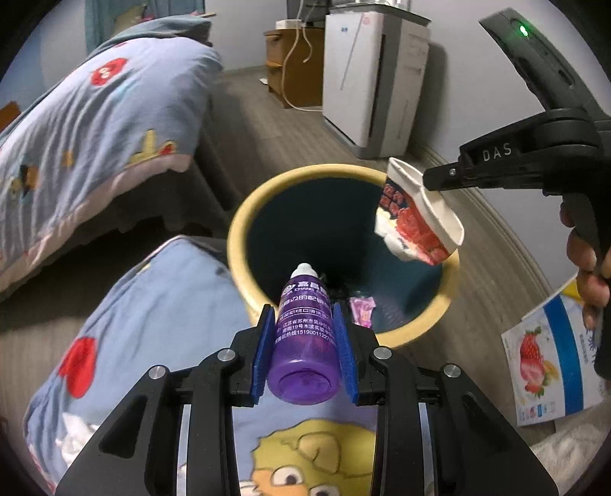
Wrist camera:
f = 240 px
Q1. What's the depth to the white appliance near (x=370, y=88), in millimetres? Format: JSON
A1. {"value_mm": 599}

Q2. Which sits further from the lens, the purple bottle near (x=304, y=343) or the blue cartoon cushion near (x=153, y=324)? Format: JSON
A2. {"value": "blue cartoon cushion"}

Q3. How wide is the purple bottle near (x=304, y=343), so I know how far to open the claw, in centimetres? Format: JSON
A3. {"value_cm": 3}

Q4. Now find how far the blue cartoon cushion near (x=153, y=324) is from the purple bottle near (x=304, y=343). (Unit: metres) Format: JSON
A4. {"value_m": 0.20}

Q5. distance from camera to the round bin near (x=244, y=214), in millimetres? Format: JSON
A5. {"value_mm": 262}

